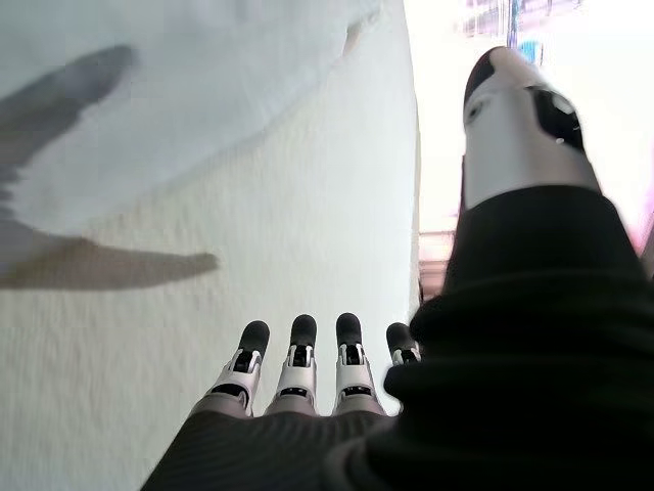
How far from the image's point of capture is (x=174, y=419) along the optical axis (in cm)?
21.0

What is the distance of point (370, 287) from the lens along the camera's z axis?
489mm

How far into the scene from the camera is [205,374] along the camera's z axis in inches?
8.71

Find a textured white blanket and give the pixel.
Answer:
[204, 338]

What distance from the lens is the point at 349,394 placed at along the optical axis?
0.338ft

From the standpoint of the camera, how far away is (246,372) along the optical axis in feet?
0.376

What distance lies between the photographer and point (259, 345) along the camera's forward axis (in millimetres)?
132

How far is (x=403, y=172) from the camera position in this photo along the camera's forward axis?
2.114 feet

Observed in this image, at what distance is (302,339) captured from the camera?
13.8 cm
